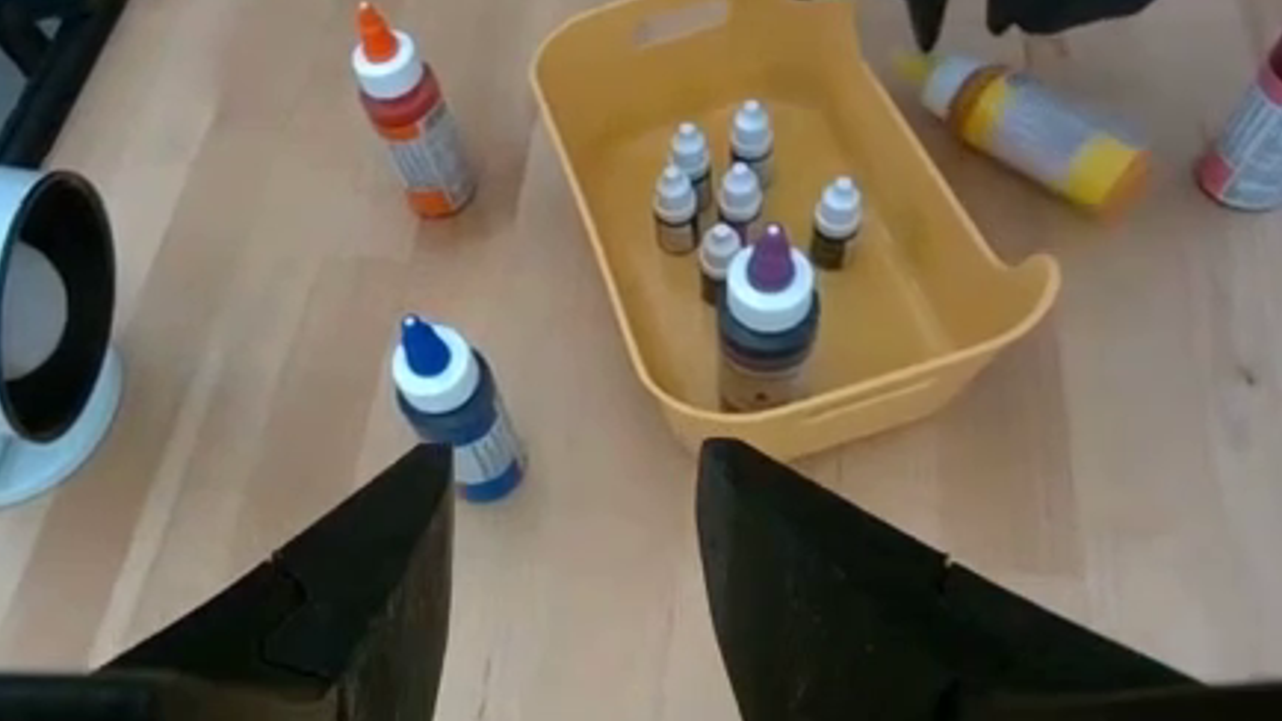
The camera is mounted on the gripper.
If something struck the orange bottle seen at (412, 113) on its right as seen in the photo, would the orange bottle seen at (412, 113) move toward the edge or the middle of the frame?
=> The edge
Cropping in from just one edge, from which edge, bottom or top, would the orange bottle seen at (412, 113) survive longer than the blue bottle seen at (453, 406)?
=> Bottom
